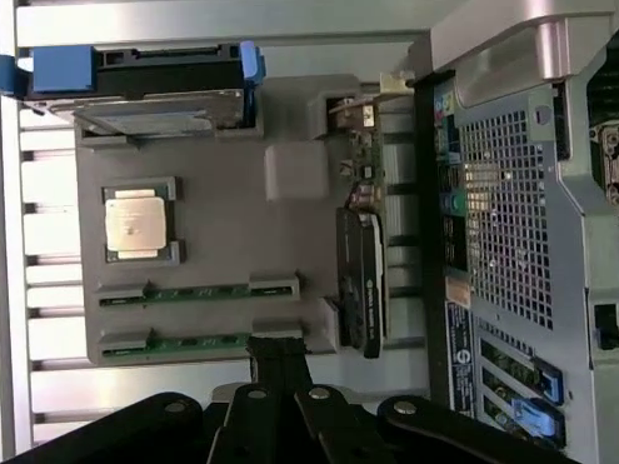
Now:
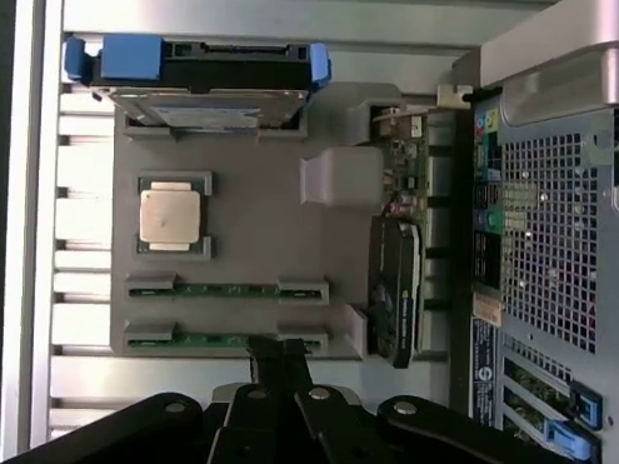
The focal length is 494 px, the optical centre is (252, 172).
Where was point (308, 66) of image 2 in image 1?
[239, 65]
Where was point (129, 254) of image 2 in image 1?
[99, 264]
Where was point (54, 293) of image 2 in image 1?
[28, 309]
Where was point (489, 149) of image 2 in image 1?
[448, 132]
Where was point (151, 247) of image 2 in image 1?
[120, 255]
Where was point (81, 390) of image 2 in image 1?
[63, 404]
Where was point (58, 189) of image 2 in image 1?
[24, 205]
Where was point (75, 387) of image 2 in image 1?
[57, 401]
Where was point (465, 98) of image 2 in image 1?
[408, 83]
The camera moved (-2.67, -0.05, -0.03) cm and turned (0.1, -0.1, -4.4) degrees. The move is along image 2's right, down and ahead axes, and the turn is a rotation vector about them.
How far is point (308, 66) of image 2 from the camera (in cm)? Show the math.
Match in image 1: (239, 65)
Lens distortion: small
Without the rotation = (239, 65) rotated by (-0.1, 0.1, 4.4) degrees = (248, 65)
Disparity in x = 248 - 308 = -60 px
Pixels from centre = 248 - 252 = -4 px
Depth = (focal length * move right - pixels from centre * move ahead) / disparity = (494 * (-2.67) - (-4) * (-0.03)) / (-60) = (-1318.98 - 0.12) / (-60) = -1319.1 / (-60) = 22.0 cm
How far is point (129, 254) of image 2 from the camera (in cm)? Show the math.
Match in image 1: (99, 264)
Lens distortion: small
Without the rotation = (99, 264) rotated by (-0.1, 0.1, 4.4) degrees = (93, 253)
Disparity in x = 93 - 129 = -36 px
Pixels from centre = 93 - 252 = -159 px
Depth = (focal length * move right - pixels from centre * move ahead) / disparity = (494 * (-2.67) - (-159) * (-0.03)) / (-36) = (-1318.98 - 4.77) / (-36) = -1323.75 / (-36) = 36.8 cm
